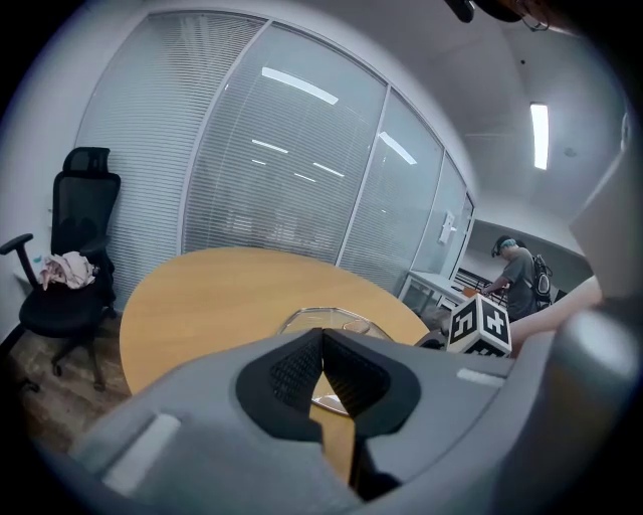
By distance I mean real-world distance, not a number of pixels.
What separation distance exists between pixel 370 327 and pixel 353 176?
1.039 m

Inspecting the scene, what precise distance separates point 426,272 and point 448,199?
113.4 cm

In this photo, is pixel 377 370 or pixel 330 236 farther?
pixel 330 236

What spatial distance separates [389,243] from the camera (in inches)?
56.62

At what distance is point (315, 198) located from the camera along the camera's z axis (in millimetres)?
1003

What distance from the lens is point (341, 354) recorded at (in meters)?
0.085

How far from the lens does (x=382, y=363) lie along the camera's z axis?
0.061 m

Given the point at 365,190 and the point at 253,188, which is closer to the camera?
the point at 253,188

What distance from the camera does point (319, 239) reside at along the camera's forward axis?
1.117m

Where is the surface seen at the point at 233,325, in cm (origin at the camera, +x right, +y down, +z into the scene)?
(-19.0, 15.1, 28.0)

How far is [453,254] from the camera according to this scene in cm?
245.3

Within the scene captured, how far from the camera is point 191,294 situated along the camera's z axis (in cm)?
31.2

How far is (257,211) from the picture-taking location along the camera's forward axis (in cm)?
87.8

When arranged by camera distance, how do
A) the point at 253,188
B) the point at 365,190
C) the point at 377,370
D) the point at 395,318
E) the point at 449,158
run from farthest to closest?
1. the point at 449,158
2. the point at 365,190
3. the point at 253,188
4. the point at 395,318
5. the point at 377,370

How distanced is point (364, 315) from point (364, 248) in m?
0.896

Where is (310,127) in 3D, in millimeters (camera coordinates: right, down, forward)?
(-73, -839, 817)

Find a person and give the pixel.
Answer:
(515, 281)

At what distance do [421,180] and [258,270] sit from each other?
5.853 ft

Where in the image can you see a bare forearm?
[563,303]
